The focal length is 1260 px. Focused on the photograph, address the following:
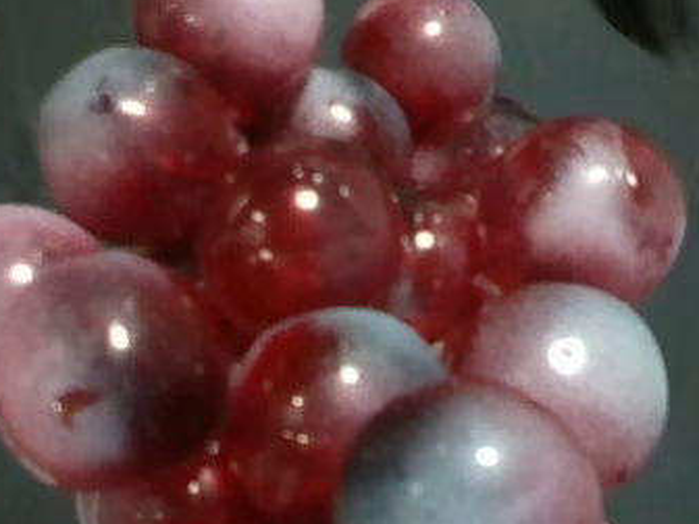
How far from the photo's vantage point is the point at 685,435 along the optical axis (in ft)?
1.454

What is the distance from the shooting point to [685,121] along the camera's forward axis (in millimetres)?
470

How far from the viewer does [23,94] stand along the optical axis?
457 millimetres

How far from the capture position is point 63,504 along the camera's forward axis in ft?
1.400

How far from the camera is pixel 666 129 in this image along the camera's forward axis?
0.470 m

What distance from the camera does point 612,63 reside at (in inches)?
18.66

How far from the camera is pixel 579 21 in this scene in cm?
47.7

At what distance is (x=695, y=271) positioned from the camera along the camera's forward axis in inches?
18.01
